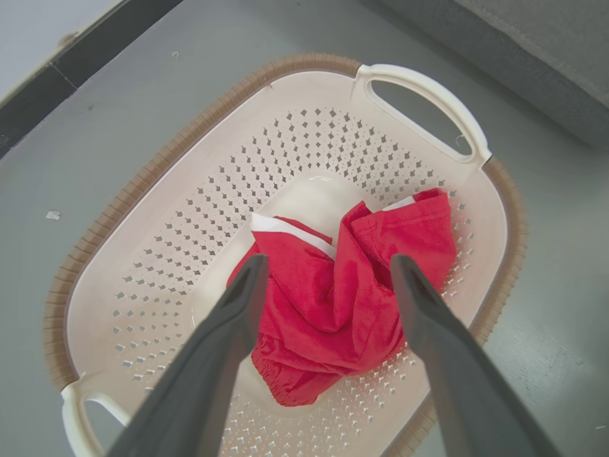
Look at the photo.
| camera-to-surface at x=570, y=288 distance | 13 inches |
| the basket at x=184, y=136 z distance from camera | 8 inches |
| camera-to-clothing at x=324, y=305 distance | 11 inches |
